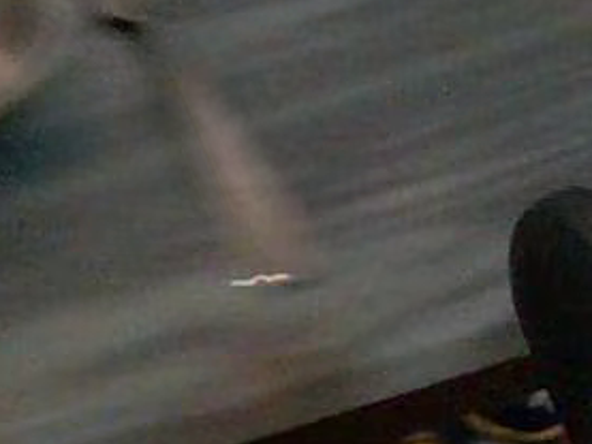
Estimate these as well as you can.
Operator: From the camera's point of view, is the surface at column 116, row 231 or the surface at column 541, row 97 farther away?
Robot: The surface at column 541, row 97.
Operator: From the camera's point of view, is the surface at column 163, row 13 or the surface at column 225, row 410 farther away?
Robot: The surface at column 163, row 13.
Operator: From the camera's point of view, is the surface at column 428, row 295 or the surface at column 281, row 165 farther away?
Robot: The surface at column 281, row 165.
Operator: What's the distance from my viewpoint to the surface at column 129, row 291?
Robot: Roughly 7.1 inches.
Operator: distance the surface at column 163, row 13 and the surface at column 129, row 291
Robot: Roughly 5.5 inches.
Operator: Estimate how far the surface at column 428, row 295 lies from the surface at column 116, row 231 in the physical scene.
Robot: Roughly 2.7 inches.
